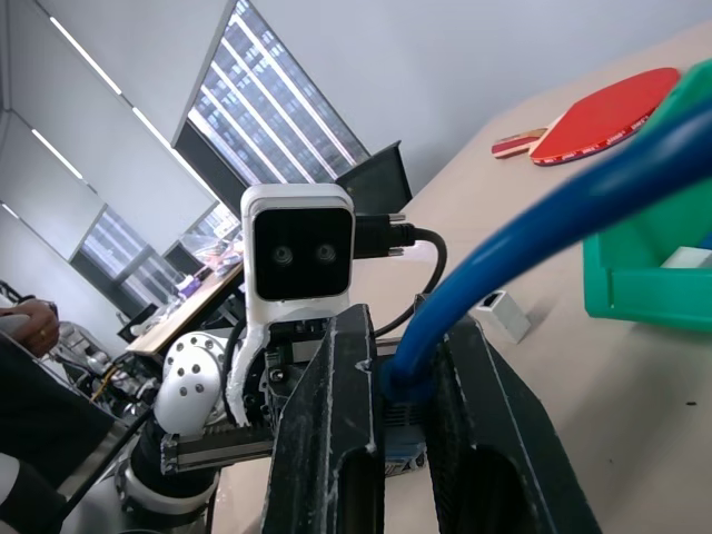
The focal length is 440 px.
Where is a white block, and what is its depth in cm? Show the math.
Pixel: (497, 308)
Opposite edges: (495, 327), (514, 302)
Span in the image = sqrt((514 - 495)^2 + (327 - 302)^2) = 31 px
Real span: about 2.1 cm
Depth = focal length * real span / span in the image = 440 * 2.1 / 31 = 29.8 cm
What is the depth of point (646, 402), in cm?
20.4
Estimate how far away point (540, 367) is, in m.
0.267
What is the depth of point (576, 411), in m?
0.225
